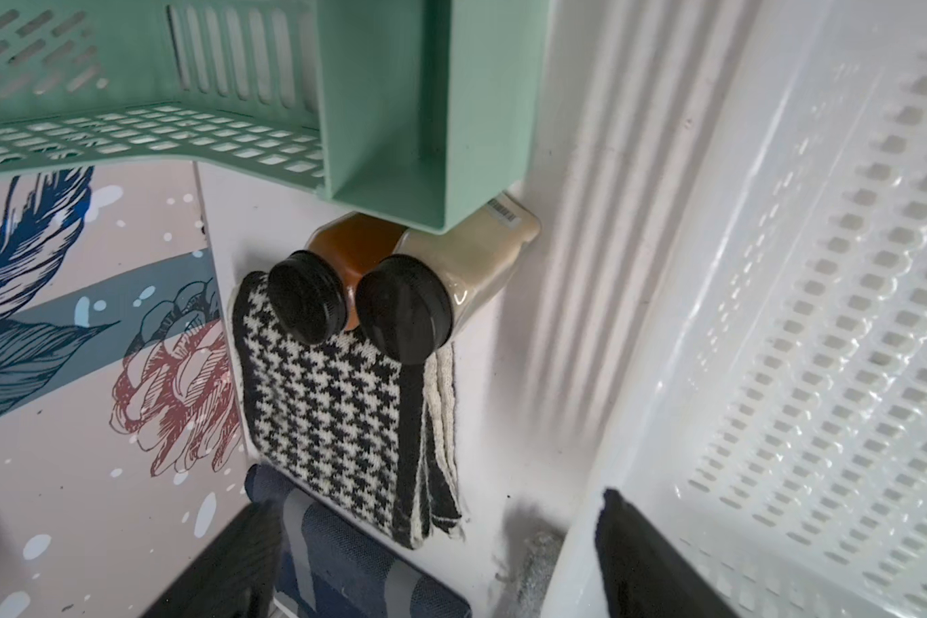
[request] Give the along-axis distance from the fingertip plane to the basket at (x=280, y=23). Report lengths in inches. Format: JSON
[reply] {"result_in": 9.9}
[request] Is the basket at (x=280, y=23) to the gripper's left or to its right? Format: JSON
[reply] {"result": "left"}
